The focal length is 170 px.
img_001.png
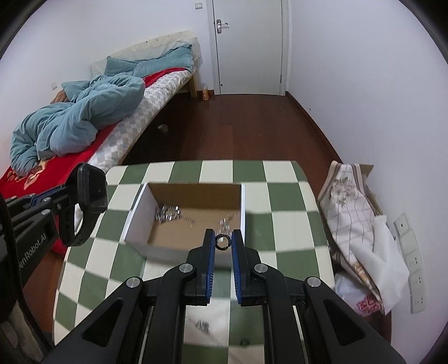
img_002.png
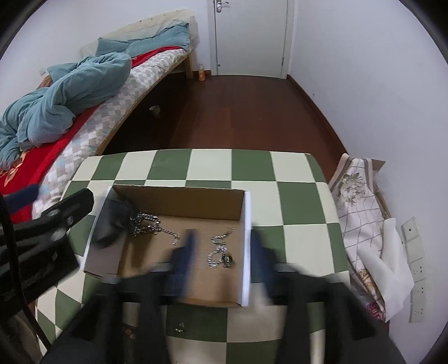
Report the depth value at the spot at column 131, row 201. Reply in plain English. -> About 8.8 inches.
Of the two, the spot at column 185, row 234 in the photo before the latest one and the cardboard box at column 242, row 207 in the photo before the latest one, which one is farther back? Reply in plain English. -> The spot at column 185, row 234 in the photo before the latest one, I'd say.
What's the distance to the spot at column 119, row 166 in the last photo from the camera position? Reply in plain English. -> Looks like 12.4 inches.
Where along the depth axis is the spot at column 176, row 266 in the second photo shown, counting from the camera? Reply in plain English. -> 3.3 inches.
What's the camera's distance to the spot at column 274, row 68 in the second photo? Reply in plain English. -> 65.8 inches.
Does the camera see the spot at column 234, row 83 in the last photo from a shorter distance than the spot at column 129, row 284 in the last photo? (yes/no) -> no
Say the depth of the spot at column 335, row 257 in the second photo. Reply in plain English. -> 7.9 inches from the camera.
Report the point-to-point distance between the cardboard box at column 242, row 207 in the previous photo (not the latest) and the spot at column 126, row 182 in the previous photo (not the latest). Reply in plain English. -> Somewhere around 13.0 inches.
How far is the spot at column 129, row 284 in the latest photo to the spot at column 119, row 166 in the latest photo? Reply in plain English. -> About 12.5 inches.
